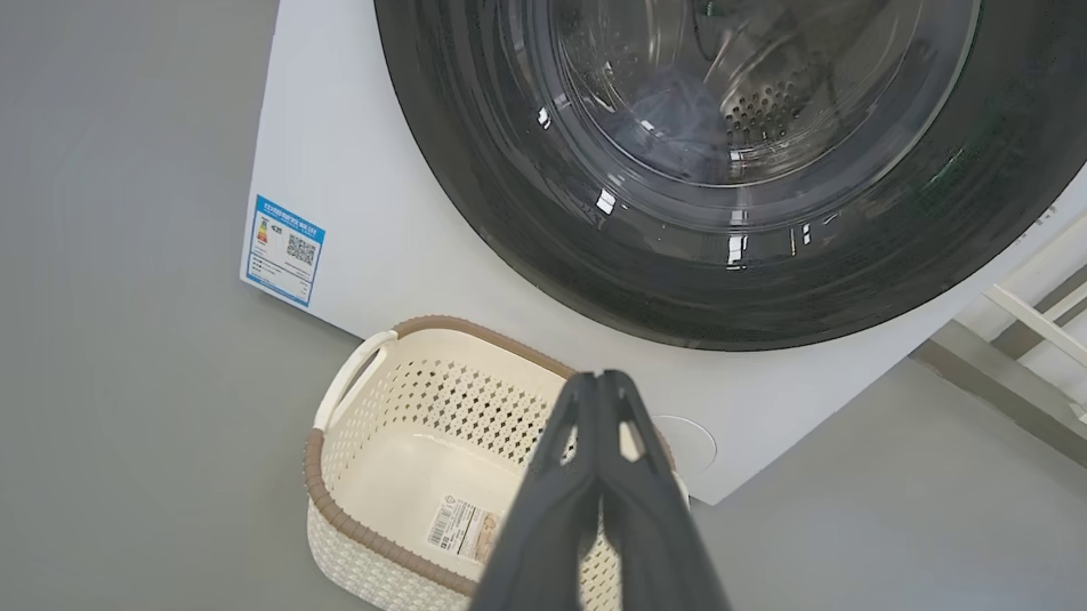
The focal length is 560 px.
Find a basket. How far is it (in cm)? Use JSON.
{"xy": [440, 395], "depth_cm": 55.5}
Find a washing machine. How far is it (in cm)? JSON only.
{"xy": [784, 182], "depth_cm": 44.9}
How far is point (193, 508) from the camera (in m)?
0.428
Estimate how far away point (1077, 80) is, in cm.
32.3
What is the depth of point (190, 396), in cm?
48.5
